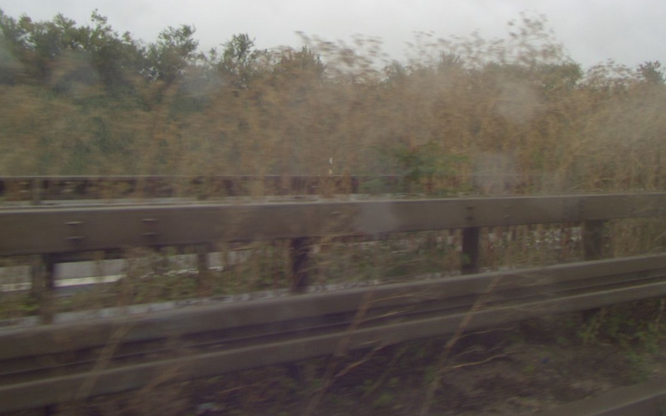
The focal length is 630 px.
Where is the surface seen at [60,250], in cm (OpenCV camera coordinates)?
(-119, 18, 269)

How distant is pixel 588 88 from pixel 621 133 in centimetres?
51

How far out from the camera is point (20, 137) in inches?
108

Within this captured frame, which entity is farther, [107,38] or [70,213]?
[107,38]

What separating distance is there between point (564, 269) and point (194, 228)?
240 centimetres

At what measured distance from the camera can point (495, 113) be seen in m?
4.87

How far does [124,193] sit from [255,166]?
0.82 metres

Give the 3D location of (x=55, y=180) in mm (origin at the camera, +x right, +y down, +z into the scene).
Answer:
(-1362, -126, 2988)

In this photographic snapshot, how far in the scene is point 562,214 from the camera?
4.47 m

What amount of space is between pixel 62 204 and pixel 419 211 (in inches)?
79.0

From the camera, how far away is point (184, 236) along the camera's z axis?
2.98m

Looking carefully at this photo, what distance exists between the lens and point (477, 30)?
4.66 meters

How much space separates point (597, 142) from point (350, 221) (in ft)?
9.01

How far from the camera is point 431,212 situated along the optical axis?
12.4 feet

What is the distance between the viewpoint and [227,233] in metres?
3.01

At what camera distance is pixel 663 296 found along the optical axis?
5.59 m

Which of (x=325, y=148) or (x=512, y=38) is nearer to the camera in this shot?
(x=325, y=148)

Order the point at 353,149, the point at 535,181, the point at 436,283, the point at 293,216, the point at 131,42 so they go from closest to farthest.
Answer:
1. the point at 293,216
2. the point at 436,283
3. the point at 353,149
4. the point at 535,181
5. the point at 131,42

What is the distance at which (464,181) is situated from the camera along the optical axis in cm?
422

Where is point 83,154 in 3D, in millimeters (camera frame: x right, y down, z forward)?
(-1271, -262, 3104)

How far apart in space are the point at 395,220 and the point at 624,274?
2.07 metres

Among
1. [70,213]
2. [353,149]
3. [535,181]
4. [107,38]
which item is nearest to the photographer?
[70,213]
